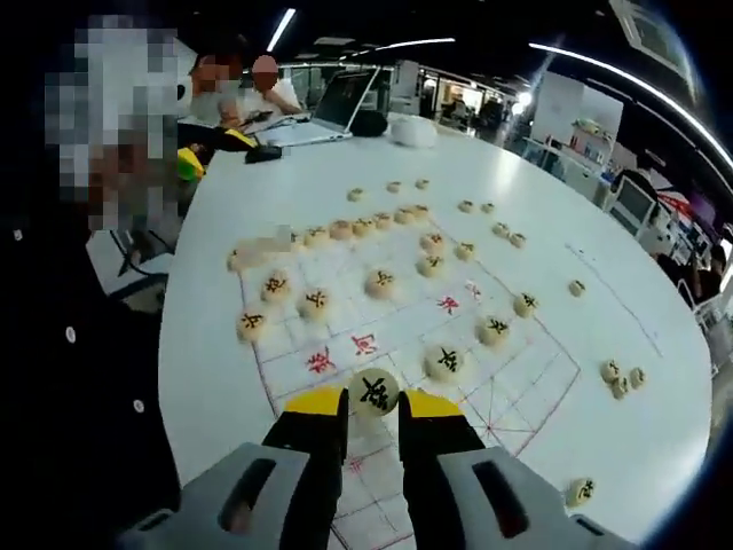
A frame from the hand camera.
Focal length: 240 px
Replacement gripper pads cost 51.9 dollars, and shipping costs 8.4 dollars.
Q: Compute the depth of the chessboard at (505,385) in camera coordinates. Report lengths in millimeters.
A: around 154 millimetres
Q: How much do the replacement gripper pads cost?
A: 51.9 dollars
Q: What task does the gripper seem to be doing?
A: It seems to be picking up or placing a Chinese chess piece on the board.
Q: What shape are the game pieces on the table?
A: They are round, like small thick discs.
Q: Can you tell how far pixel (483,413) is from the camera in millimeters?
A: around 139 millimetres
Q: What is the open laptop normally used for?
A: It is normally used for computer work such as typing, browsing and running programs.
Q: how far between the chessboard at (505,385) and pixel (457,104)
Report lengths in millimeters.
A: around 5750 millimetres
